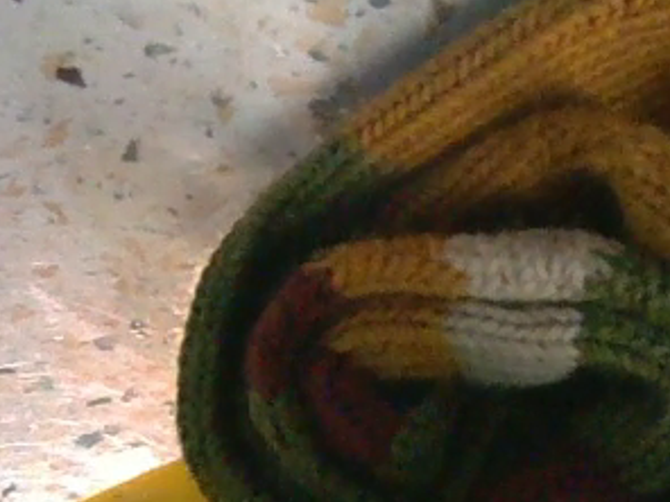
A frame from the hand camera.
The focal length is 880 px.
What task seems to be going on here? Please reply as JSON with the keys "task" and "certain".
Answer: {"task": "possibly approaching or handling a rolled knitted item", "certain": false}
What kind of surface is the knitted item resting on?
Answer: The knitted item is resting on a pale, speckled surface that looks like terrazzo.
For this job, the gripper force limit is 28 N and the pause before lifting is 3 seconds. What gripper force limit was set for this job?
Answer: The gripper force limit was set to 28 N.
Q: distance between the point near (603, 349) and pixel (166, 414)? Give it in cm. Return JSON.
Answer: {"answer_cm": 5.9}
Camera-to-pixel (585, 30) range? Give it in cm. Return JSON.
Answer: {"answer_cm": 5.9}
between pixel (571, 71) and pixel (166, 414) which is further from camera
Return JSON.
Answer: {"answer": "pixel (166, 414)"}
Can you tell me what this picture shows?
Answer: It shows a close-up of a rolled or folded knitted item in mustard, green, dark red and off-white on a speckled surface, with a bit of something yellow at the bottom edge.
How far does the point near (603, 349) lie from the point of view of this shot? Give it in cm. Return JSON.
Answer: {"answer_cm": 5.9}
